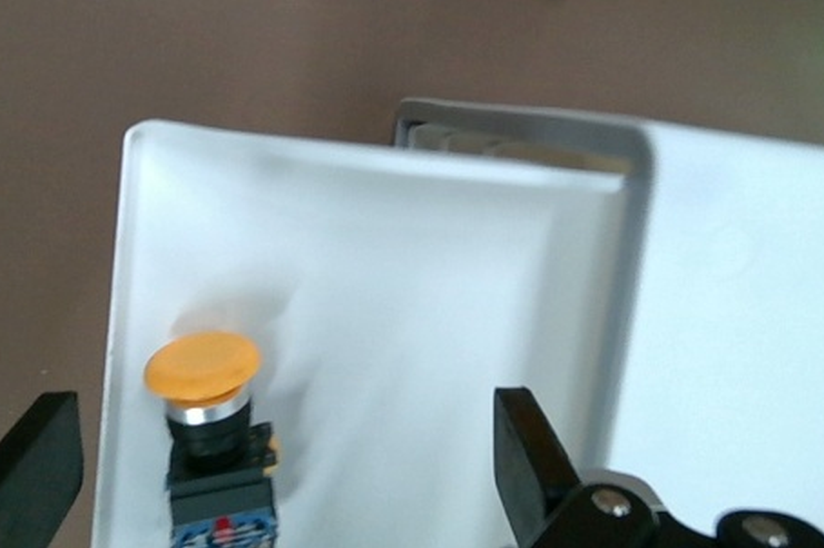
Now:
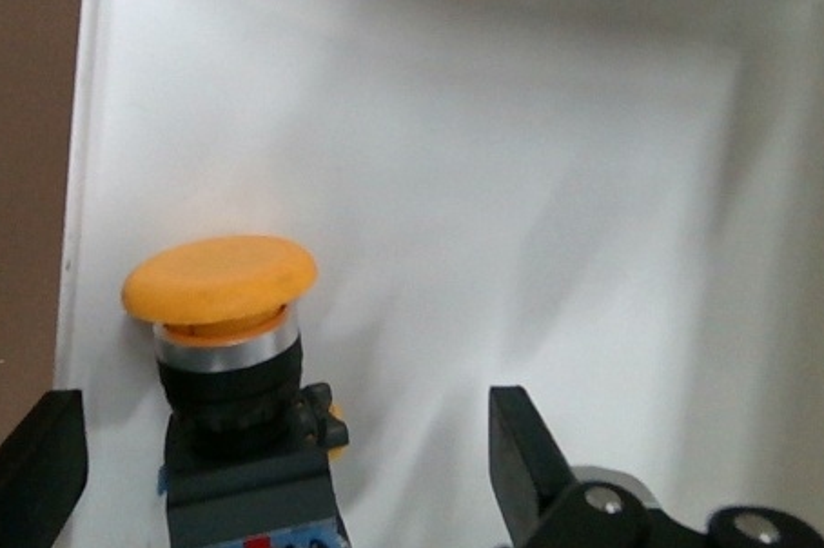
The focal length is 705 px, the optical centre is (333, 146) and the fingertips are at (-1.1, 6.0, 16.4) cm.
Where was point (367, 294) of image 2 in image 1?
[300, 366]
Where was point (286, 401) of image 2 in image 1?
[240, 438]
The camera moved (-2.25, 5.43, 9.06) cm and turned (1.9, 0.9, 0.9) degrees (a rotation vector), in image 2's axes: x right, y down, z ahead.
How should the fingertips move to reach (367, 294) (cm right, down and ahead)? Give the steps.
Match in image 1: (300, 366)
Lens distortion: small
With the camera's turn undone = (300, 366) rotated by (-1.9, -0.9, -0.9) degrees = (292, 393)
Disparity in y = 393 - 294 = 99 px
Pixels from centre = 393 - 146 = 247 px
Depth = (focal length · move down - pixels from centre · move ahead) / disparity = (705 · 5.43 - 247 · 9.06) / 99 = (3828.15 - 2237.82) / 99 = 1590.33 / 99 = 16.1 cm
Right of the camera = (x - centre x) · depth / focal length = (367 - 333) · 16.1 / 705 = 0.8 cm
Down from the camera = (y - centre y) · depth / focal length = (294 - 146) · 16.1 / 705 = 3.4 cm
From the fingertips = (right, down, depth) - fingertips = (0.8, 3.4, 16.1) - (-1.1, 6.0, 16.4) = (1.9, -2.6, -0.3) cm
Between the fingers? no
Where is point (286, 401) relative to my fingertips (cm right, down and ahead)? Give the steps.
Match in image 1: (240, 438)
Lens distortion: small
With the camera's turn undone = (240, 438) rotated by (-1.9, -0.9, -0.9) degrees = (232, 468)
Disparity in y = 468 - 401 = 67 px
Pixels from centre = 468 - 146 = 322 px
Depth = (focal length · move down - pixels from centre · move ahead) / disparity = (705 · 5.43 - 322 · 9.06) / 67 = (3828.15 - 2917.32) / 67 = 910.83 / 67 = 13.6 cm
Right of the camera = (x - centre x) · depth / focal length = (286 - 333) · 13.6 / 705 = -0.9 cm
Down from the camera = (y - centre y) · depth / focal length = (401 - 146) · 13.6 / 705 = 4.9 cm
From the fingertips = (right, down, depth) - fingertips = (-0.9, 4.9, 13.6) - (-1.1, 6.0, 16.4) = (0.2, -1.1, -2.8) cm
Between the fingers? maybe
